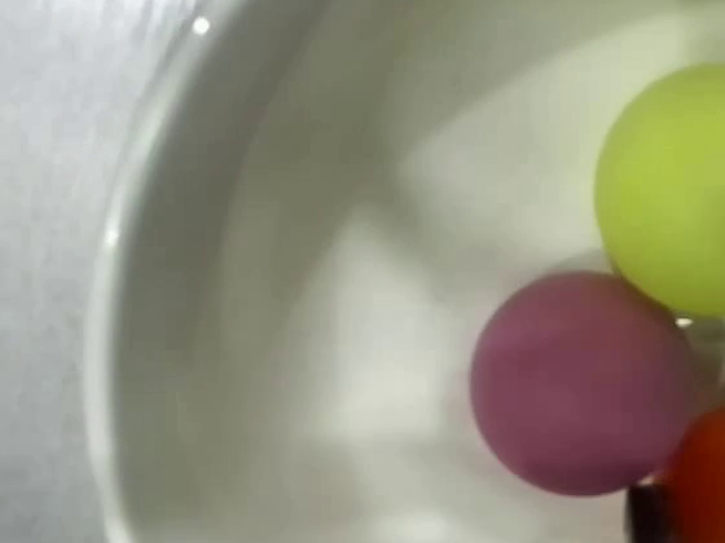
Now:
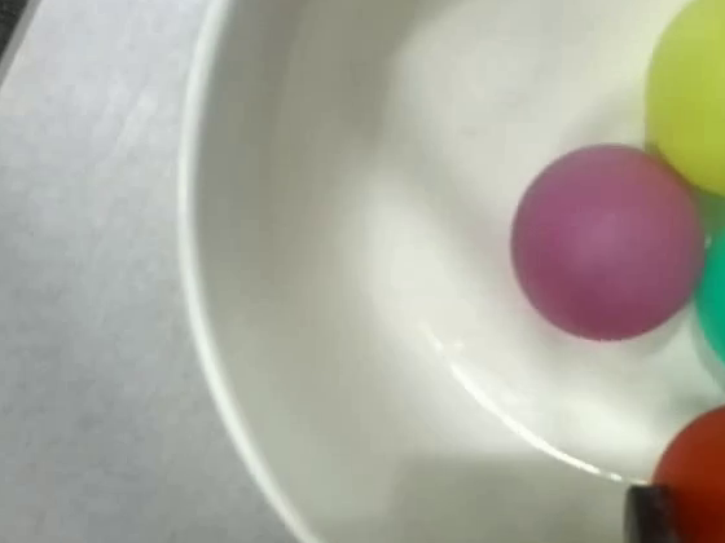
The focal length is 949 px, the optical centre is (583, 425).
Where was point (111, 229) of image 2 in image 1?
[65, 454]
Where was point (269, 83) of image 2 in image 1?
[181, 351]
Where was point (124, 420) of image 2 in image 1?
out of view
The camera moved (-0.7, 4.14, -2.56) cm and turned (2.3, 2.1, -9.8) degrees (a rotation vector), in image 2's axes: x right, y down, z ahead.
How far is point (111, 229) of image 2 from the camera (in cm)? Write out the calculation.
Match in image 1: (65, 454)
Lens distortion: small
Corrected for the turn = (65, 454) rotated by (-2.3, -2.1, 9.8) degrees = (18, 399)
Shift in y = 399 - 229 = 170 px
Pixels from centre = 399 - 425 = -26 px
Depth = (focal length * move down - pixels from centre * move ahead) / shift = (949 * 4.14 - (-26) * (-2.56)) / 170 = (3928.86 - 66.56) / 170 = 3862.3 / 170 = 22.7 cm
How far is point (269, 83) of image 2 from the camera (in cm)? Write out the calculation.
Match in image 1: (181, 351)
Lens distortion: small
Corrected for the turn = (181, 351) rotated by (-2.3, -2.1, 9.8) degrees = (157, 317)
Shift in y = 317 - 83 = 234 px
Pixels from centre = 317 - 425 = -108 px
Depth = (focal length * move down - pixels from centre * move ahead) / shift = (949 * 4.14 - (-108) * (-2.56)) / 234 = (3928.86 - 276.48) / 234 = 3652.38 / 234 = 15.6 cm
